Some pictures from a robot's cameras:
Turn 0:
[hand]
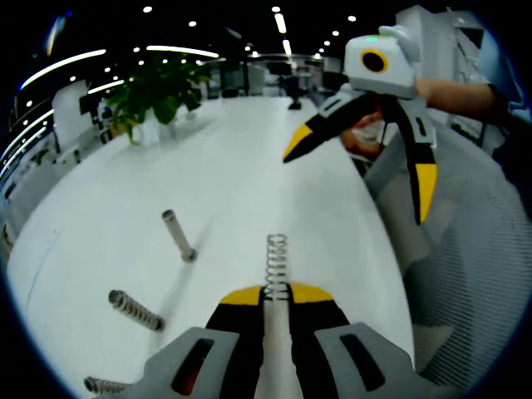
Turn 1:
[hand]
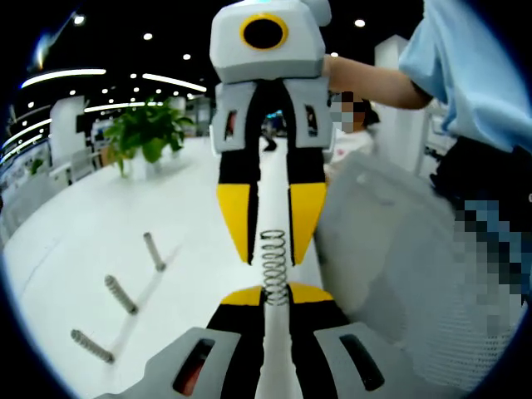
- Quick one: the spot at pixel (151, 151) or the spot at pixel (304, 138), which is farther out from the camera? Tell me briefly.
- My answer is the spot at pixel (151, 151).
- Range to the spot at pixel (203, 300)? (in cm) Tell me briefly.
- It's about 16.9 centimeters away.
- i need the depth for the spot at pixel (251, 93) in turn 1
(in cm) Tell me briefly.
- I'd say 10.8 centimeters.
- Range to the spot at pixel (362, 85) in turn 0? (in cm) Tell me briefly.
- Somewhere near 14.2 centimeters.
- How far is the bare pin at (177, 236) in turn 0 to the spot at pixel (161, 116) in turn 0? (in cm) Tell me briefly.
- Somewhere around 42.7 centimeters.
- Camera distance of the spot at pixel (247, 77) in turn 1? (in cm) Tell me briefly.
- About 10.3 centimeters.
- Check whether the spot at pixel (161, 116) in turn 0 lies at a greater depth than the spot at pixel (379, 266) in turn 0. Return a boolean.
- True
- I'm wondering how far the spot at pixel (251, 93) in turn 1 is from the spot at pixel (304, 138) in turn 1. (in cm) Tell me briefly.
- Close to 5.3 centimeters.
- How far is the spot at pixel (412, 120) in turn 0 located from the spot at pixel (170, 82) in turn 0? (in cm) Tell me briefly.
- About 53.9 centimeters, straight-line.
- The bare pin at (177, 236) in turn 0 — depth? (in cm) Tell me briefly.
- Depth: 13.5 centimeters.
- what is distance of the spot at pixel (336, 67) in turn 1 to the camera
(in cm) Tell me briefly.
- I'd say 17.8 centimeters.
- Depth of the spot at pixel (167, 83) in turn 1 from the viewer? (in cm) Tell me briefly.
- 370.3 centimeters.
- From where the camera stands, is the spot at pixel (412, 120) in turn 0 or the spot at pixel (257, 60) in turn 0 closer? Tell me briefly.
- Closer: the spot at pixel (412, 120) in turn 0
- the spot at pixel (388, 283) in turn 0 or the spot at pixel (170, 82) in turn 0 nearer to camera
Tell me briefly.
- the spot at pixel (388, 283) in turn 0
